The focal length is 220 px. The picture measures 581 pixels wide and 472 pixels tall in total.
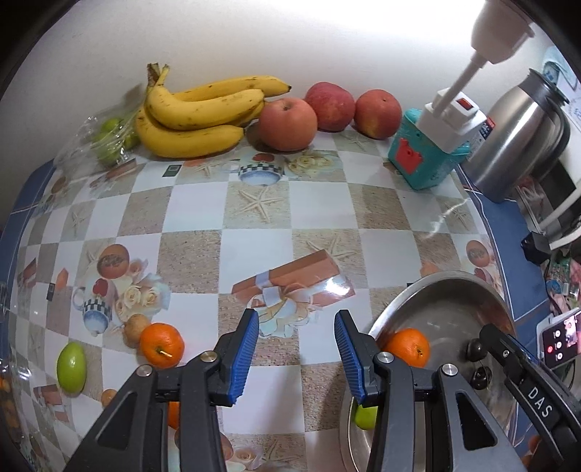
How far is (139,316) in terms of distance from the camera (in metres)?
0.152

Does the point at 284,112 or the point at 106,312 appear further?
the point at 284,112

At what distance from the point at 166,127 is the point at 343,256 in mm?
276

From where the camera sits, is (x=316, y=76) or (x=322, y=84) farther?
(x=316, y=76)

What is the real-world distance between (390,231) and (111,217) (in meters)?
0.330

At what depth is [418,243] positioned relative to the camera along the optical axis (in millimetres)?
220

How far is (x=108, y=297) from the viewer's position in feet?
0.558

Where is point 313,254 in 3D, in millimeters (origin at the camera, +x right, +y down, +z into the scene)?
(18, -1, 205)

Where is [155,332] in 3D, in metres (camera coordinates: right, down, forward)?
(-0.106, 0.059, 0.139)

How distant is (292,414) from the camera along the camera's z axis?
14.9cm

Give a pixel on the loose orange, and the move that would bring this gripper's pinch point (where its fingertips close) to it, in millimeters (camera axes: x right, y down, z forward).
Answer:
(161,344), offset (-99, 32, 6)

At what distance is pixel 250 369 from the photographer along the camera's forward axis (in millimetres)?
162

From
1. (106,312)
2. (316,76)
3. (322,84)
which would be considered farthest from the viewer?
(316,76)

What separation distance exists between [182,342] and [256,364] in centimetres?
6.2

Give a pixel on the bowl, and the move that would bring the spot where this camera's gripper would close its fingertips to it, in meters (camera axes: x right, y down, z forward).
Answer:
[435, 286], offset (0.129, -0.007, 0.042)

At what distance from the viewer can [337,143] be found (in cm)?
27.9

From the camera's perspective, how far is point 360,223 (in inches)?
8.76

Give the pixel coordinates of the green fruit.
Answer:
(71, 367)

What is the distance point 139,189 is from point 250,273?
0.615 ft

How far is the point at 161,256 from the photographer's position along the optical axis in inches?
7.55
